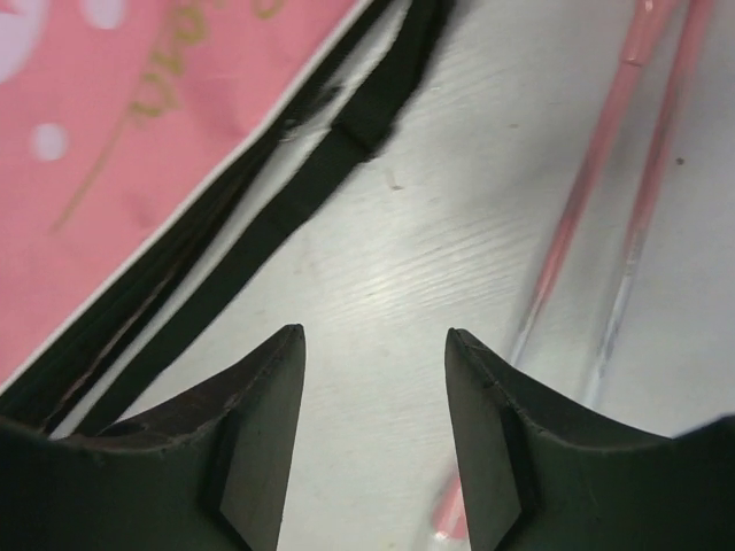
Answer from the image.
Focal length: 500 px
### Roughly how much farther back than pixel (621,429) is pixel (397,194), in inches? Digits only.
5.6

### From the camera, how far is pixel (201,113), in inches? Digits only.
8.8

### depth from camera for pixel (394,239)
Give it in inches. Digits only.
8.8

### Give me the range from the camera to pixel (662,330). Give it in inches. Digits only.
8.2

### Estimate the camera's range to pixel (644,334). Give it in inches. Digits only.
8.4

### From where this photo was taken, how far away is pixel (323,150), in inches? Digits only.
8.5

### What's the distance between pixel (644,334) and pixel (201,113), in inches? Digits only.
8.6

